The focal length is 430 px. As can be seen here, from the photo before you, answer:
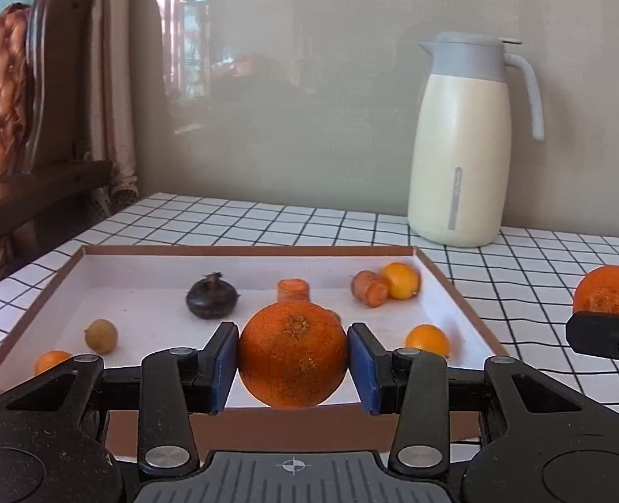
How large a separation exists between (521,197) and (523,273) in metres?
0.209

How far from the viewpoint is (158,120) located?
0.712 metres

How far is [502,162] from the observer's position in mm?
511

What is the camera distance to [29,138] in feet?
1.804

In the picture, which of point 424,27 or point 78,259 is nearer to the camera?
point 78,259

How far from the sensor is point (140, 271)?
39.4cm

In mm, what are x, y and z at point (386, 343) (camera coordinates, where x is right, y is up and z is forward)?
(63, -75, 343)

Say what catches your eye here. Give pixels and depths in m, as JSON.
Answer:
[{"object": "box", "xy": [464, 312], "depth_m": 0.317}, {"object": "checked tabletop", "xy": [554, 258], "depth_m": 0.512}]

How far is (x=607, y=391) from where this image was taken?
272 mm

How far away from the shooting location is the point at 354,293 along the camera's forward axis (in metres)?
0.398

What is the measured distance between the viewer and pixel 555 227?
0.633 metres

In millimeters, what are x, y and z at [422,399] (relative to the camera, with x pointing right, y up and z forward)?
(23, -30, 81)

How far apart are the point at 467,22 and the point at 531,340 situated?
1.551 feet

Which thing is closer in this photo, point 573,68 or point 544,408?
point 544,408

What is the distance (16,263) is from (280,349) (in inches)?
24.06

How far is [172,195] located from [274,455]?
695 mm

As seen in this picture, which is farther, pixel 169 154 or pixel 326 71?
pixel 169 154

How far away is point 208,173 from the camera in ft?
2.392
